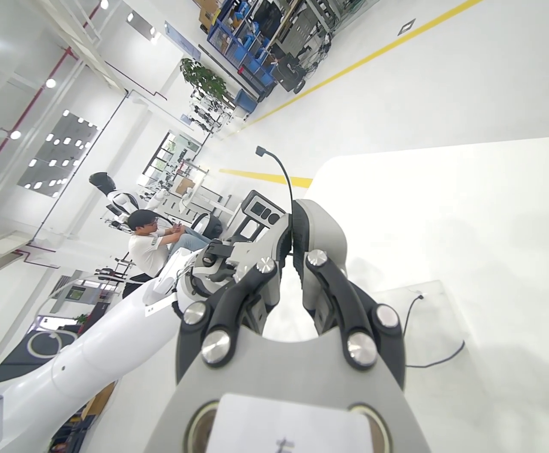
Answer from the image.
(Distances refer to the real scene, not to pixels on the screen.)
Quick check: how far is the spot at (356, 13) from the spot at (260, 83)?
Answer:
90.0 inches
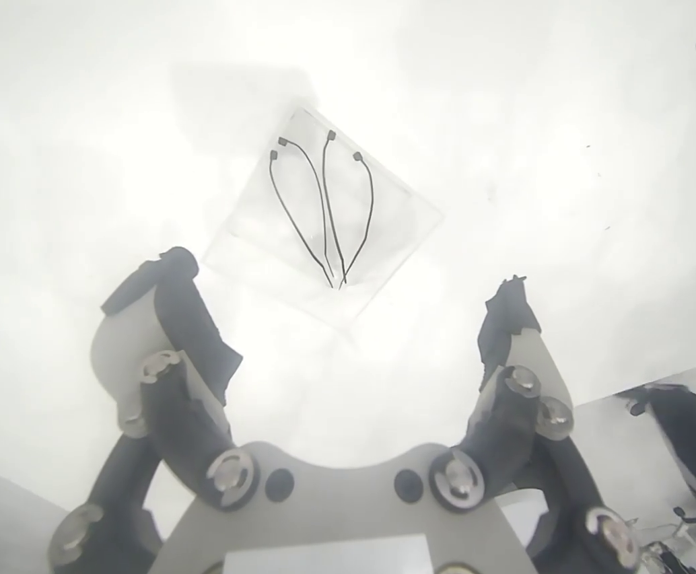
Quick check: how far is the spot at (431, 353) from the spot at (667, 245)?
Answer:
8.3 inches
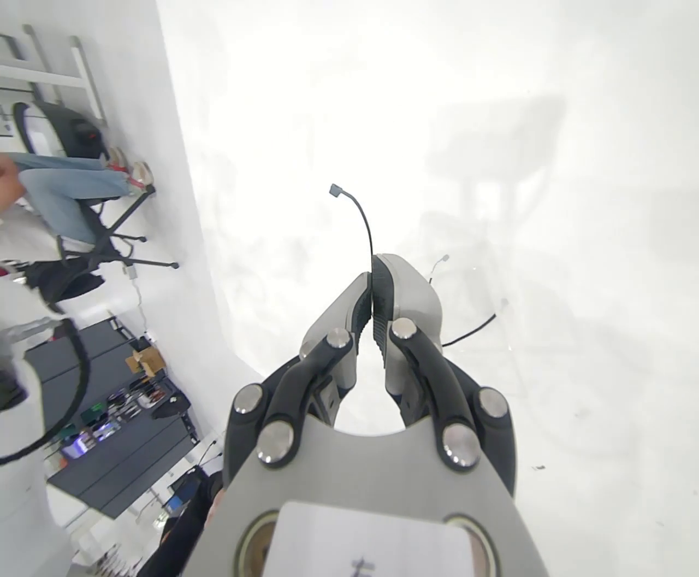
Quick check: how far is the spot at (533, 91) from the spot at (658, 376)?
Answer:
7.1 inches
